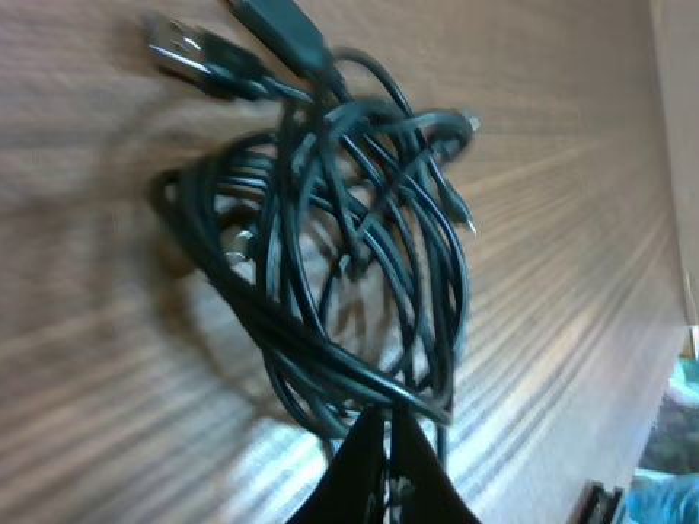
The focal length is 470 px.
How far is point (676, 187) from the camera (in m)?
0.582
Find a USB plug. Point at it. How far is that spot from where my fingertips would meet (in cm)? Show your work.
Where the fingertips would meet: pixel (387, 430), depth ≈ 9.5 cm
USB plug: pixel (198, 57), depth ≈ 11.9 cm
Forward = object depth − fingertip depth = 11.9 − 9.5 = 2.4 cm
Right of the fingertips ≈ -4.8 cm
Down from the fingertips ≈ -8.6 cm
Straight-line distance = √(forward² + right² + down²) = √(2.4² + (-4.8)² + (-8.6)²) = 10.1 cm
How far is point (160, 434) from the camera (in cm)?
11.0
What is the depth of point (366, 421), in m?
0.084
